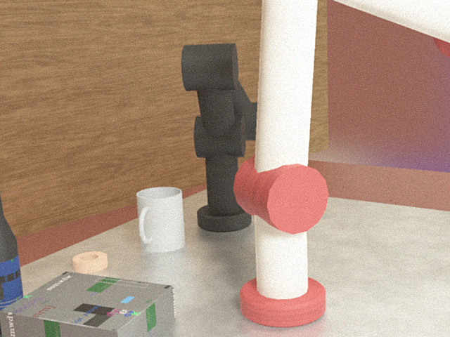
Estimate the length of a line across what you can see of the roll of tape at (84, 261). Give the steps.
True size ≈ 6.2 cm
Endpoints: (73, 263), (107, 260)
Size in pixels = √((107 − 73)² + (263 − 260)²) = 34 px
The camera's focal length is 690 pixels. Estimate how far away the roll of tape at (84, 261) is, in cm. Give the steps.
Distance from the camera = focal length × true size / size in pixels = 690 × 6.2 / 34 = 125.8 cm
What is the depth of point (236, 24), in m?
5.421
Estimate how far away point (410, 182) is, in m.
5.170
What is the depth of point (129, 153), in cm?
484.2
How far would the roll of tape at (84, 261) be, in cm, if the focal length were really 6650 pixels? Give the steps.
Distance from the camera = focal length × true size / size in pixels = 6650 × 6.2 / 34 = 1212.6 cm
